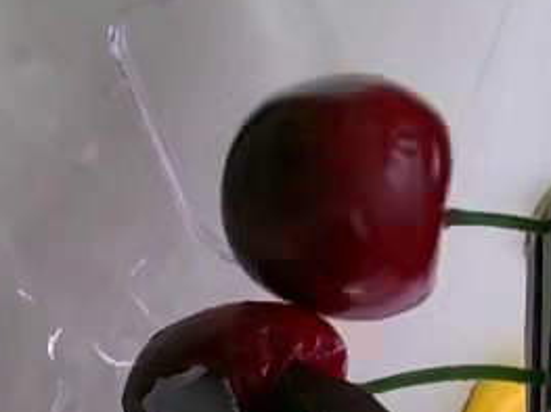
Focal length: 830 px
Operator: Am I right that the red cherry located at (338, 170) is wider than 1 centimeter?
Robot: Yep
